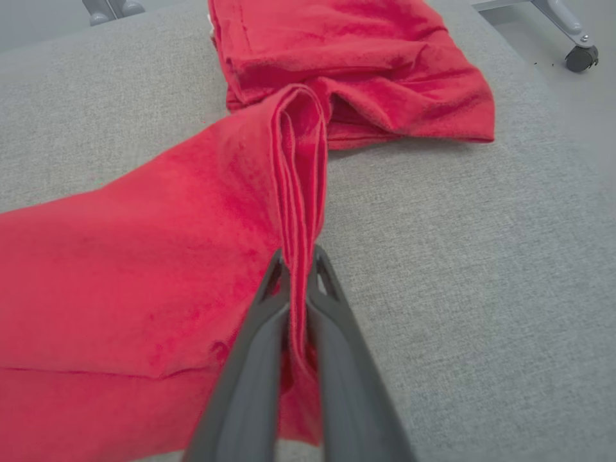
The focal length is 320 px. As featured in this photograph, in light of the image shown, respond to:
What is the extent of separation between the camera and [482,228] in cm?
19.1

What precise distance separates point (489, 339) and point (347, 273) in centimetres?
7.9

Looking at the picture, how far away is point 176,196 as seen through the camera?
15.9 cm

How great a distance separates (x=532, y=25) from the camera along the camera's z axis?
35.20 inches

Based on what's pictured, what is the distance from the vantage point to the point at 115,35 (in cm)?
28.7

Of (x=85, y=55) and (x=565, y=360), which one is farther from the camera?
(x=85, y=55)

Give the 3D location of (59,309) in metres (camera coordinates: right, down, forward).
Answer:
(-0.116, 0.037, 0.137)

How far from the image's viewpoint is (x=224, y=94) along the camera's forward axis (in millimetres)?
234

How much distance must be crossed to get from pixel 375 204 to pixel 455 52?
0.107 metres

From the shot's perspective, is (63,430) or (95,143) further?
(95,143)

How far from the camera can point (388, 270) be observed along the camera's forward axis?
17.8 cm

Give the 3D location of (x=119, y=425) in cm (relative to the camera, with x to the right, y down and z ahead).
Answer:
(-8.2, 8.4, 12.8)

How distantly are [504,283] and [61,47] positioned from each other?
0.420 metres

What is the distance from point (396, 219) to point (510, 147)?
0.336 ft

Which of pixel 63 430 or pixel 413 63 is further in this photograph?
pixel 413 63

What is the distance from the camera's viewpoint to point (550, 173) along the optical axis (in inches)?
8.33

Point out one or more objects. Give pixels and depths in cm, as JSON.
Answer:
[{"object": "castor wheel", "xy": [580, 58], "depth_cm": 79.0}]

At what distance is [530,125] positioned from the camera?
0.758 feet
